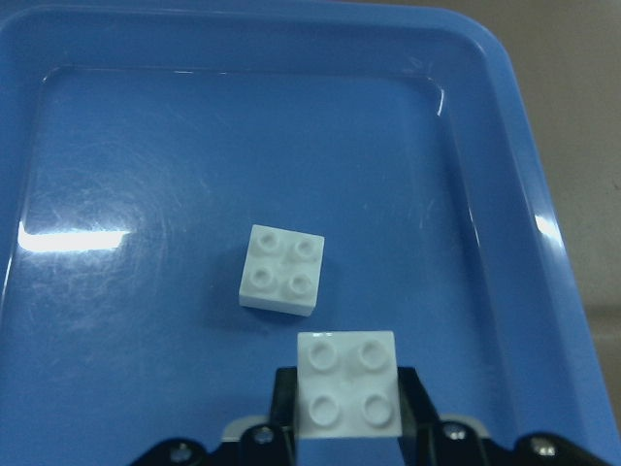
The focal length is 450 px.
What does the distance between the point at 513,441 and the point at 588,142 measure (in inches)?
7.01

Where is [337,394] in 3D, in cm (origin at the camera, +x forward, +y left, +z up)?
(14.2, -0.8, -5.1)

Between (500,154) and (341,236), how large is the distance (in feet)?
0.285

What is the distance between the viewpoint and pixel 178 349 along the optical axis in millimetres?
192

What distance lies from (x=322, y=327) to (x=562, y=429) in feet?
0.340

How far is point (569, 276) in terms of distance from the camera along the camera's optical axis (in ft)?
0.625

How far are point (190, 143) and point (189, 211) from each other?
38mm

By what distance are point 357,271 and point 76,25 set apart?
18.5 cm

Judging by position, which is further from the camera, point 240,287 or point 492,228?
point 492,228

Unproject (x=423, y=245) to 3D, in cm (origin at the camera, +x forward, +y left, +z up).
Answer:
(22.5, -5.5, -0.6)

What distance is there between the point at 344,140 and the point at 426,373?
0.410 feet

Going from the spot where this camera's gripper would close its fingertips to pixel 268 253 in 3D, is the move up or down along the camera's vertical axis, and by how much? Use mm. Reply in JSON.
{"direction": "up", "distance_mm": 49}

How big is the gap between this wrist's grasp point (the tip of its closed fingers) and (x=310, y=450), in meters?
0.041

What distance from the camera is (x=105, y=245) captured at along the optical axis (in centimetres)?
20.6

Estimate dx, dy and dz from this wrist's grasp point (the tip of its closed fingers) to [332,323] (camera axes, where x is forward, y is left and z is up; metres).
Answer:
(0.045, 0.003, 0.016)

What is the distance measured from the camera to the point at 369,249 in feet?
0.725

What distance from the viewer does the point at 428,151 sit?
9.74 inches

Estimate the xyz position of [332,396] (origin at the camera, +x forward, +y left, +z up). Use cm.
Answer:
(14.0, -0.6, -5.1)

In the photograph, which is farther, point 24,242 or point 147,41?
point 147,41

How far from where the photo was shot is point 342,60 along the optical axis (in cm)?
25.4

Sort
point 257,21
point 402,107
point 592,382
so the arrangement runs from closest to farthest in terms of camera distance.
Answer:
point 592,382
point 257,21
point 402,107

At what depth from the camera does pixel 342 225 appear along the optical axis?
22.4 cm

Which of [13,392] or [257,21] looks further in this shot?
[257,21]

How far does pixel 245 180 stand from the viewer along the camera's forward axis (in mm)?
227

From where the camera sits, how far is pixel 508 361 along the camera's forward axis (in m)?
0.203

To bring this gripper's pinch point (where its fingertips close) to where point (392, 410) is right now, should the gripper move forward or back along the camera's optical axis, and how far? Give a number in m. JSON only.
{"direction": "back", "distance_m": 0.021}

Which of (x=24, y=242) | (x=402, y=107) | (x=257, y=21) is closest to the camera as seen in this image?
(x=24, y=242)
